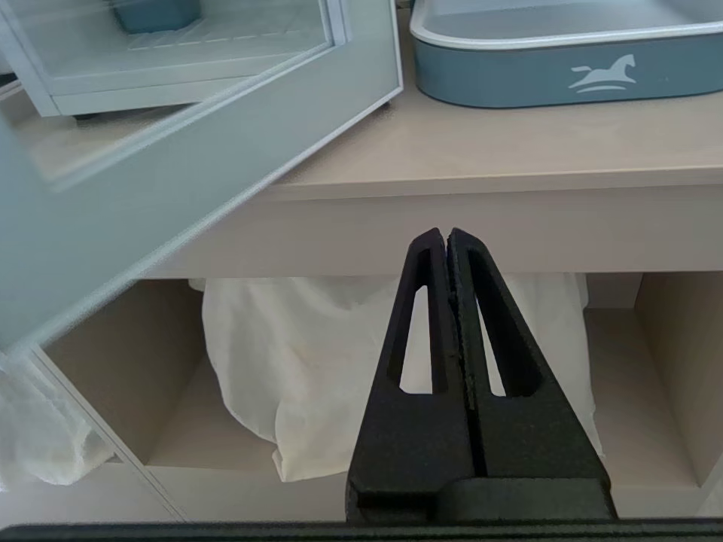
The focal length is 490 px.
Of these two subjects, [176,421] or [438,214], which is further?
[176,421]

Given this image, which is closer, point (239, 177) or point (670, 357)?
point (239, 177)

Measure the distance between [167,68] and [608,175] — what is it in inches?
16.82

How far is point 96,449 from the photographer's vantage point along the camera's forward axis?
80.2 cm

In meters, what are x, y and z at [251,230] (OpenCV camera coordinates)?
(-0.093, -0.035, 0.432)

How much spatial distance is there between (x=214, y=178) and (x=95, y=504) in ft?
2.761

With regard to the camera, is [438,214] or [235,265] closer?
[438,214]

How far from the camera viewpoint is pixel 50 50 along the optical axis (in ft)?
1.720

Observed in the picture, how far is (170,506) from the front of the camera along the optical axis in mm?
884

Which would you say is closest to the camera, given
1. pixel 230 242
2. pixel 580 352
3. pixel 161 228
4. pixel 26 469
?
pixel 161 228

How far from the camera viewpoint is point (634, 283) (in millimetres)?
822

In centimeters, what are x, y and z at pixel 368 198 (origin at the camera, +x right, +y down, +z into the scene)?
(0.6, -5.8, 38.7)

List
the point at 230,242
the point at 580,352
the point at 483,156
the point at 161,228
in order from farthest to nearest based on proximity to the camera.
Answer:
the point at 580,352 → the point at 230,242 → the point at 483,156 → the point at 161,228

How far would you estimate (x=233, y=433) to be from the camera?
80.5cm

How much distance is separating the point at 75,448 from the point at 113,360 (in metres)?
0.198

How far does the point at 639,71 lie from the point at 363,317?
1.312 ft

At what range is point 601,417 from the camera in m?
0.716

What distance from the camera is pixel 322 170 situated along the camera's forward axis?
39.9cm

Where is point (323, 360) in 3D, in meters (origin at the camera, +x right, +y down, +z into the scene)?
(-0.051, 0.122, 0.675)

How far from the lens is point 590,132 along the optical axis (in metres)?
0.387

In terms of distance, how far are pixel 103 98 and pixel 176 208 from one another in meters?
0.319

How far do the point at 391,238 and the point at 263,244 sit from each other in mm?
115

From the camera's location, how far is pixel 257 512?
2.738 feet
